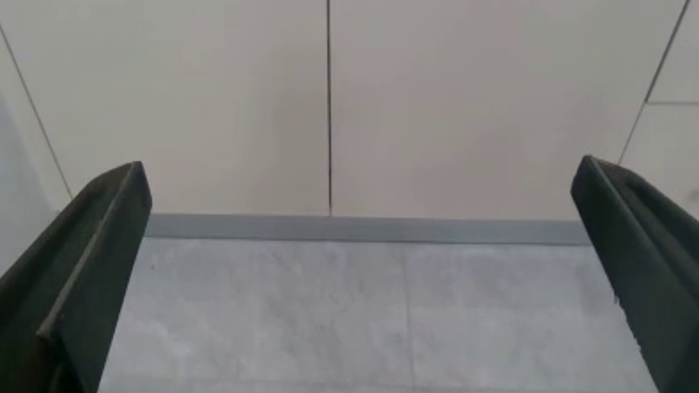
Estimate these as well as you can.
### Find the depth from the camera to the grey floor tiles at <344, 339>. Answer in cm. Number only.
84.8

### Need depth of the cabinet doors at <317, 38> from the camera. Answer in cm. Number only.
69.2

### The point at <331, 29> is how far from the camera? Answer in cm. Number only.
68.3

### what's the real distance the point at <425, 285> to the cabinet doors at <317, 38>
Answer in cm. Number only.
44.0

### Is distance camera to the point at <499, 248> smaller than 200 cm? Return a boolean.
true

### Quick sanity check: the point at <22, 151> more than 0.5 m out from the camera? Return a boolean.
true

